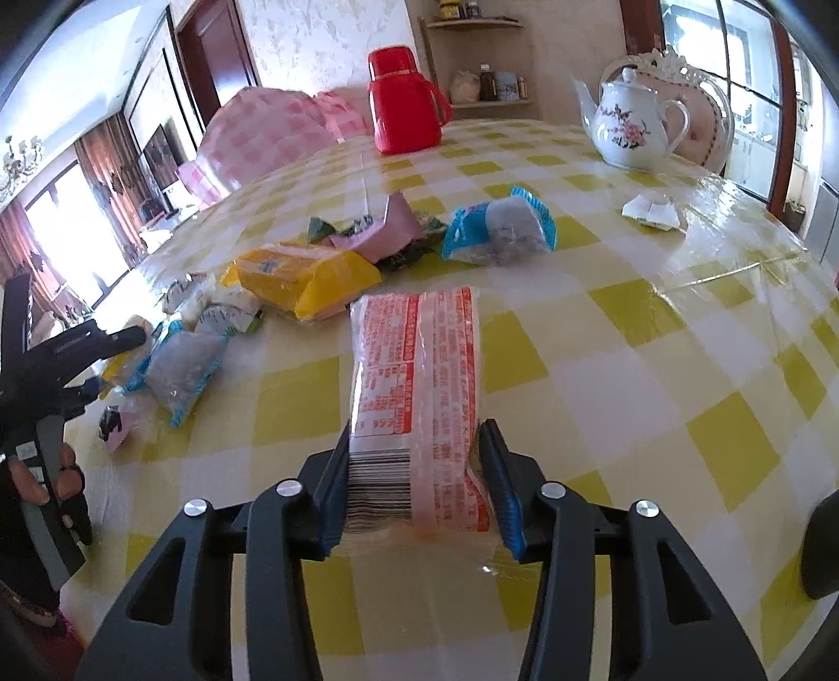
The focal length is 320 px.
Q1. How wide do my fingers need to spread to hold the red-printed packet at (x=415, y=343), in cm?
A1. 4.4 cm wide.

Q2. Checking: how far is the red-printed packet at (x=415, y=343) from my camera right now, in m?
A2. Maybe 0.123 m.

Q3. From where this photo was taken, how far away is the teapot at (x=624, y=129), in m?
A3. Estimated at 0.308 m.

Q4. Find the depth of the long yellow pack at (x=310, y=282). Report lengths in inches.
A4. It's 7.4 in away.

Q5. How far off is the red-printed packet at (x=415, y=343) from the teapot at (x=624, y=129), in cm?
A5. They're about 46.2 cm apart.

